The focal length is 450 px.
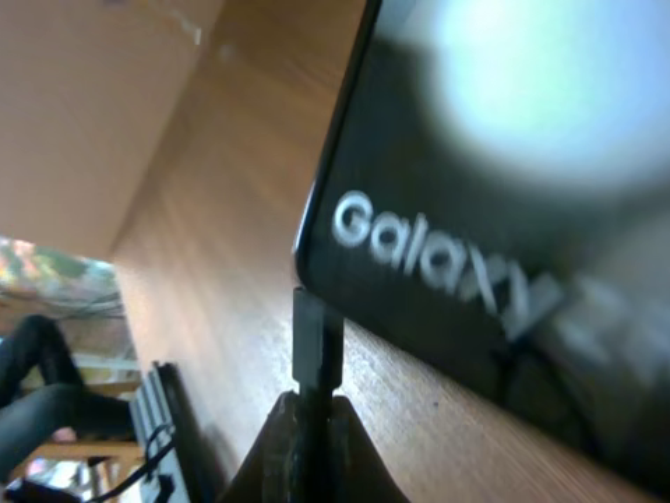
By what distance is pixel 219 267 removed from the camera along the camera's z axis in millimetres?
464

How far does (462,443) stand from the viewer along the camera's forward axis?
0.763 feet

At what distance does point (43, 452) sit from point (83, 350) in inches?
32.66

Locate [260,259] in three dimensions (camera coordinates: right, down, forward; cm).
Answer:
(-6.8, 0.7, 41.3)

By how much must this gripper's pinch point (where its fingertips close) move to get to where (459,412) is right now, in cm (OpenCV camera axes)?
(6.8, 5.0, 14.3)

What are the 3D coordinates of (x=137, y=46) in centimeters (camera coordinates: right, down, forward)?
(-27.5, -28.5, 61.8)

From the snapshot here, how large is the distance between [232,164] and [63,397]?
3.961 ft

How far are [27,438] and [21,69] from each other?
1.145 meters

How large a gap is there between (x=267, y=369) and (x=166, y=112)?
48.4 centimetres

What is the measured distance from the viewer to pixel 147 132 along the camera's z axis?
0.681m

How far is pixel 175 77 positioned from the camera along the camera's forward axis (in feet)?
2.173

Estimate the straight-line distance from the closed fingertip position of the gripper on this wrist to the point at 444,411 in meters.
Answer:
0.169

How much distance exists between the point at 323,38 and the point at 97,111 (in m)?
0.382

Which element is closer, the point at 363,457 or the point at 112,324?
the point at 363,457

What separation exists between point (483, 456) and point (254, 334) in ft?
0.719

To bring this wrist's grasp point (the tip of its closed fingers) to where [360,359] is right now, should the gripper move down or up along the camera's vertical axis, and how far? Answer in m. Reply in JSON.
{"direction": "down", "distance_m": 0.036}

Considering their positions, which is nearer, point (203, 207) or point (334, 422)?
point (334, 422)

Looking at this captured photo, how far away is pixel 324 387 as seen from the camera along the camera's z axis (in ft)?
0.286

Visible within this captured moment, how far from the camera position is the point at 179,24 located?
0.633m

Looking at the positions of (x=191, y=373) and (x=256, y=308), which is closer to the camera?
(x=256, y=308)

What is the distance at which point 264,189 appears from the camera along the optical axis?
1.443ft

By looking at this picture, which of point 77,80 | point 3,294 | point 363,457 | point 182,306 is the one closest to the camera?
point 363,457

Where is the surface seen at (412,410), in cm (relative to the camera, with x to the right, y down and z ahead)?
(4.4, 9.0, 25.9)

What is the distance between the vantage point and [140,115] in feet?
2.179

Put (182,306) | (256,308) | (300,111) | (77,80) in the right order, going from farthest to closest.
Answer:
1. (77,80)
2. (182,306)
3. (300,111)
4. (256,308)

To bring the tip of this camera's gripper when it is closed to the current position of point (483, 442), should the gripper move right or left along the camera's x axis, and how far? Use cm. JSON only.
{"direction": "right", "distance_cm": 7.6}

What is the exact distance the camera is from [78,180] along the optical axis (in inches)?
26.26
